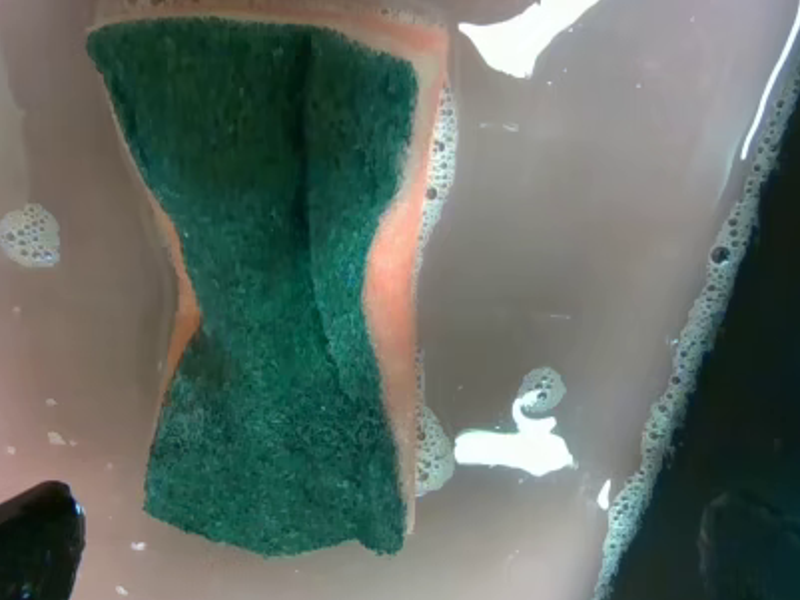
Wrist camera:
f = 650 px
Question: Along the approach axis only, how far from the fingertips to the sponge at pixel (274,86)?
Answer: 20 millimetres or so.

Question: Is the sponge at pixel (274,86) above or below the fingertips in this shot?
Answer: In the shot, the sponge at pixel (274,86) is above the fingertips.

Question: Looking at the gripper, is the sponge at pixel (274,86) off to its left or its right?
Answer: I'd say left.

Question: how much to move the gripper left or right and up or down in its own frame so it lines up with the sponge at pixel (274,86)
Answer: The gripper should go 15 millimetres left and 58 millimetres up.

